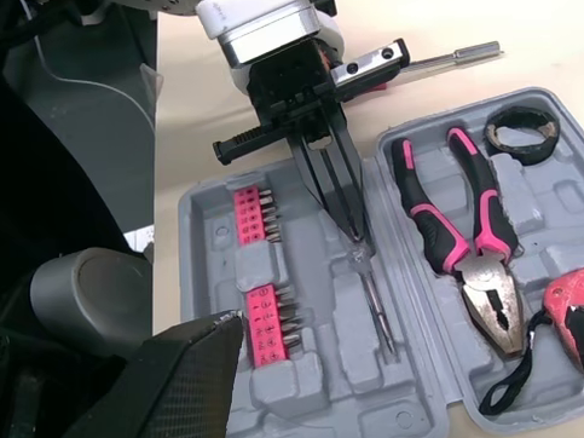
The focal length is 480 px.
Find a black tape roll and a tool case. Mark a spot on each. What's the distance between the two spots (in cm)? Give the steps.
Black tape roll: pixel (518, 116), depth: about 29.7 cm
Tool case: pixel (335, 415), depth: about 22.1 cm
Offset across the image: about 19.9 cm
Depth offset = 29.7 - 22.1 = 7.6 cm
Distance = sqrt(offset across the image^2 + depth offset^2) = sqrt(19.9^2 + 7.6^2) = 21.3 cm
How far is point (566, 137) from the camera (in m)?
0.28
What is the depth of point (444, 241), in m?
0.25
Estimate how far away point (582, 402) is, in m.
0.20
